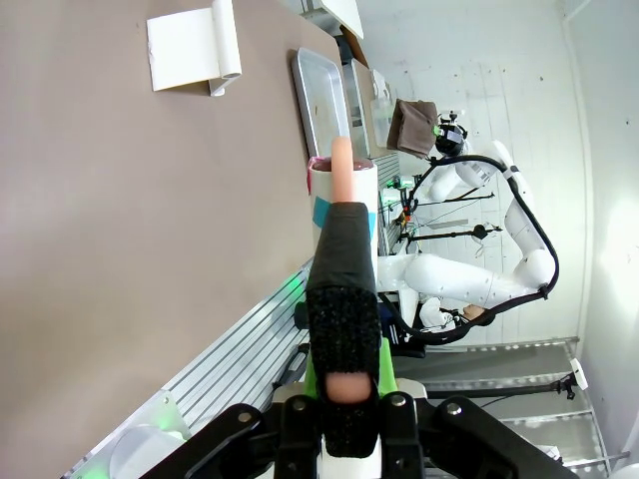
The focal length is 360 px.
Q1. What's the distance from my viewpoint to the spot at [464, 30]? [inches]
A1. 118.0 inches

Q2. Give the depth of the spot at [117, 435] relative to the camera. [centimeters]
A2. 42.0 centimeters

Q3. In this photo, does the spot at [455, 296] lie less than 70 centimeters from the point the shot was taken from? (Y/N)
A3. N

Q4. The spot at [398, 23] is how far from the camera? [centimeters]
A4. 317.5 centimeters

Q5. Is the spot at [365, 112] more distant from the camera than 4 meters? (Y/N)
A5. N

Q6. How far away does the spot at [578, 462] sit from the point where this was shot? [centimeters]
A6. 205.3 centimeters

